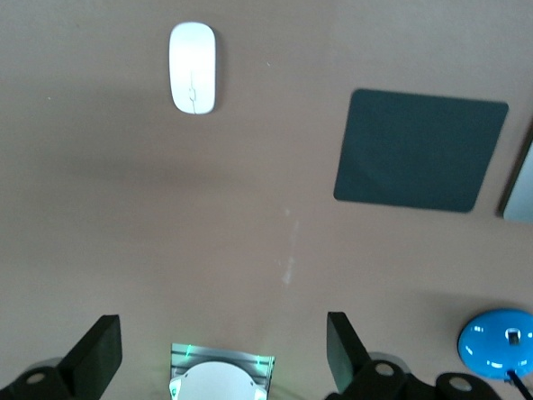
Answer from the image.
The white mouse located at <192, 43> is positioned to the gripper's left.
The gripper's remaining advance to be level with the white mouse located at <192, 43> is 29.4cm.
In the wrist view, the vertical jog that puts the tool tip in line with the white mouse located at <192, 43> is 21.9cm up.
